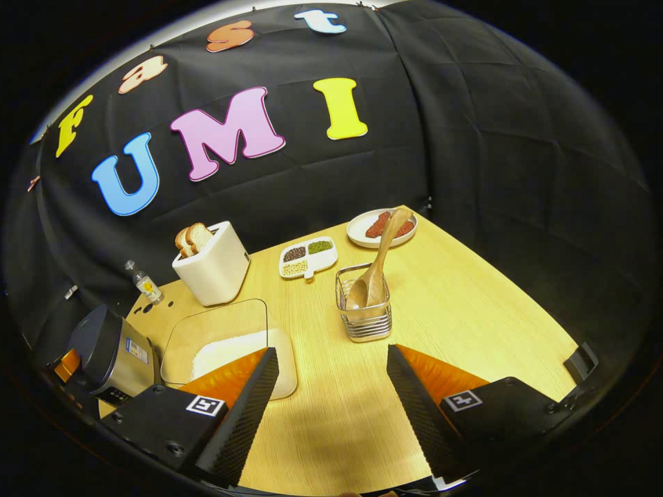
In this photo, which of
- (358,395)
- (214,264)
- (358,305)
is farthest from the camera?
(214,264)

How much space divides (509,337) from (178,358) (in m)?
0.60

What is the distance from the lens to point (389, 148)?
807 millimetres

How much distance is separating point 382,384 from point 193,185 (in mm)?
809

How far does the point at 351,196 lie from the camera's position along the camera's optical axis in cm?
85.7

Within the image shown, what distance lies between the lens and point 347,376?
10.86 inches

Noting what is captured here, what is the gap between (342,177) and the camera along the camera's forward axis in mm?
810

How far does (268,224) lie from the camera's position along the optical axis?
0.79 metres

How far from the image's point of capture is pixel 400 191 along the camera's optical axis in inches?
36.07

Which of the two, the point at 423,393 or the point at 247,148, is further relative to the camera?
the point at 247,148

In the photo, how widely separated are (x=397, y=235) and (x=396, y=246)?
3.3 centimetres

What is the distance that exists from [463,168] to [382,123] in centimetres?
38.9

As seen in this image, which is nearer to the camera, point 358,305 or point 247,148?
point 358,305

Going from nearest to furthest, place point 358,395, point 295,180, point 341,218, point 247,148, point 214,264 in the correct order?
point 358,395, point 214,264, point 247,148, point 295,180, point 341,218

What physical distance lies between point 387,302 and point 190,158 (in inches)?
29.59

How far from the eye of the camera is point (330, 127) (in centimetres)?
70.4

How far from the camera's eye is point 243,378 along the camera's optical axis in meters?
0.09

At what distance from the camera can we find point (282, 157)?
0.70 meters

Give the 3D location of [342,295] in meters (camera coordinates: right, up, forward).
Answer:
(0.018, -0.084, 0.342)

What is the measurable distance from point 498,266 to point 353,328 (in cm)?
82.1

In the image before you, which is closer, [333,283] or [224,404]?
[224,404]

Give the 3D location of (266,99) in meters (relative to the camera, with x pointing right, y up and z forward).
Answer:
(-0.219, 0.580, 0.575)

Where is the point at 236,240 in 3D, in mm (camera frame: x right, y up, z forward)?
(-281, 28, 619)
